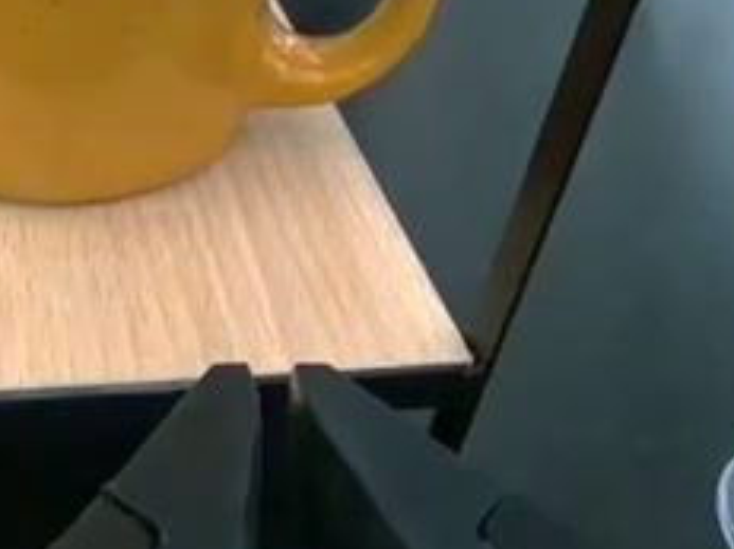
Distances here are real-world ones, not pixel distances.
the spot at pixel x=176, y=115 ↔ the spot at pixel x=17, y=490 distance:
0.088 m
true distance the spot at pixel x=39, y=1 to the spot at pixel x=227, y=407:
0.124 m
camera range to the spot at pixel x=176, y=115:
0.219 m
point-to-point distance the spot at pixel x=258, y=379–the spot at pixel x=81, y=290:
0.041 m
farther one between the spot at pixel x=691, y=106 and the spot at pixel x=17, y=490:
the spot at pixel x=691, y=106
camera-nearest of the spot at pixel x=39, y=1 and the spot at pixel x=227, y=407:
the spot at pixel x=227, y=407
